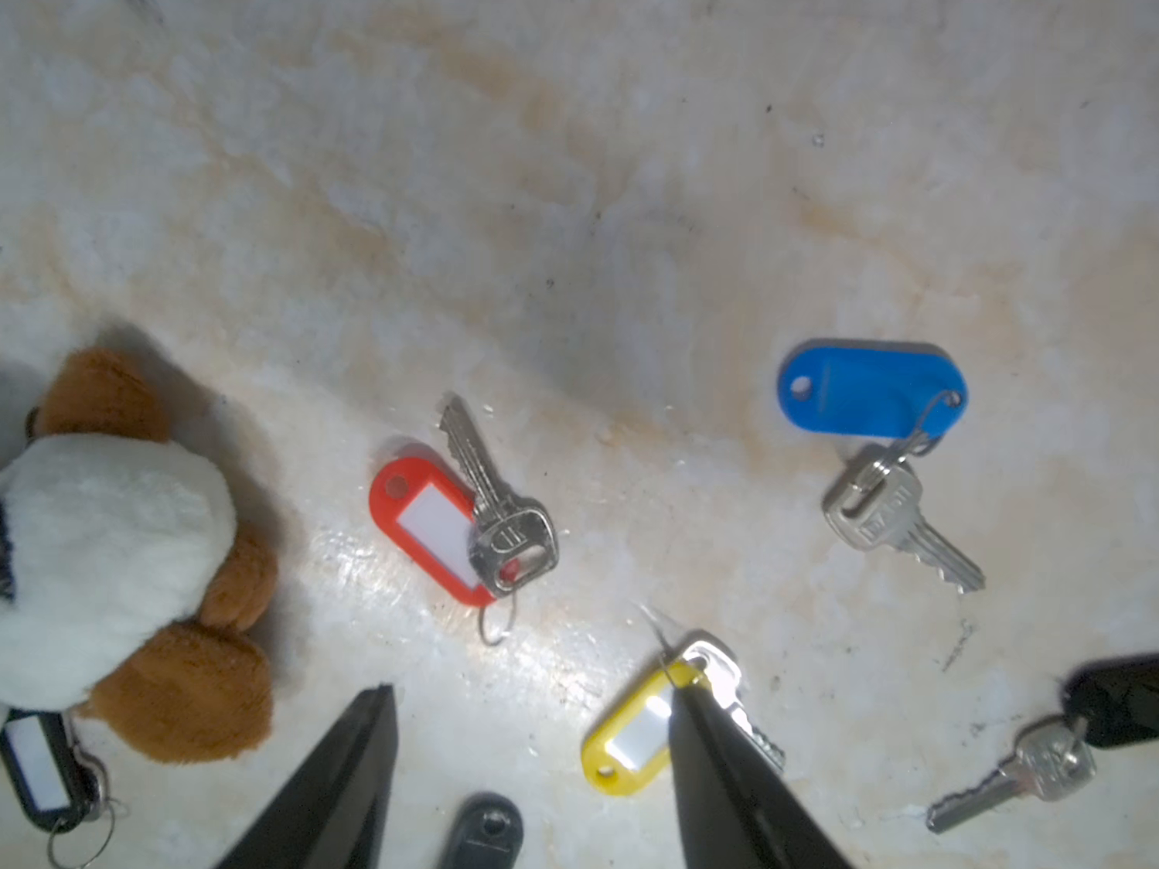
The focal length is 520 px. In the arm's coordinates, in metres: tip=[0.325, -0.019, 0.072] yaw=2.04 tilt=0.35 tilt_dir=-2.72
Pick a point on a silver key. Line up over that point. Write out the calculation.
Silver key: at (511, 544)
Spot straight below the gripper: (545, 576)
Offset right in the picture ≈ -0.010 m
Offset up in the picture ≈ 0.009 m
Picture right, in the arm's axes = (cos(yaw), sin(yaw)) = (cos(2.04), sin(2.04)) = (-0.452, 0.892)
Picture up, in the arm's axes = (-sin(yaw), cos(yaw)) = (-0.892, -0.452)
Move = offset right * picture right + offset up * picture up = -0.010 * (-0.452, 0.892) + 0.009 * (-0.892, -0.452) = (-0.004, -0.013) m
New position = tip + move = (0.325, -0.019) + (-0.004, -0.013) = (0.321, -0.032) m
Length of the move = sqrt((-0.004)^2 + (-0.013)^2) = 0.014 m
Lined up already (within 0.02 m)? 0.014 < 0.02, so yes
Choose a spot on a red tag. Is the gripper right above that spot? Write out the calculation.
Red tag: at (418, 502)
Spot straight below the gripper: (545, 576)
Offset right in the picture ≈ -0.036 m
Offset up in the picture ≈ 0.022 m
Picture right, in the arm's axes = (cos(yaw), sin(yaw)) = (cos(2.04), sin(2.04)) = (-0.452, 0.892)
Picture up, in the arm's axes = (-sin(yaw), cos(yaw)) = (-0.892, -0.452)
Move = offset right * picture right + offset up * picture up = -0.036 * (-0.452, 0.892) + 0.022 * (-0.892, -0.452) = (-0.003, -0.042) m
New position = tip + move = (0.325, -0.019) + (-0.003, -0.042) = (0.322, -0.061) m
Length of the move = sqrt((-0.003)^2 + (-0.042)^2) = 0.042 m
Lined up (within 0.02 m)? 0.042 >= 0.02, so no
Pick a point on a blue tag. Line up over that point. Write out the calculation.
Blue tag: at (846, 390)
Spot straight below the gripper: (545, 576)
Offset right in the picture ≈ 0.083 m
Offset up in the picture ≈ 0.051 m
Picture right, in the arm's axes = (cos(yaw), sin(yaw)) = (cos(2.04), sin(2.04)) = (-0.452, 0.892)
Picture up, in the arm's axes = (-sin(yaw), cos(yaw)) = (-0.892, -0.452)
Move = offset right * picture right + offset up * picture up = 0.083 * (-0.452, 0.892) + 0.051 * (-0.892, -0.452) = (-0.083, 0.051) m
New position = tip + move = (0.325, -0.019) + (-0.083, 0.051) = (0.242, 0.032) m
Length of the move = sqrt((-0.083)^2 + 0.051^2) = 0.097 m
Lined up already (within 0.02 m)? 0.097 >= 0.02, so no
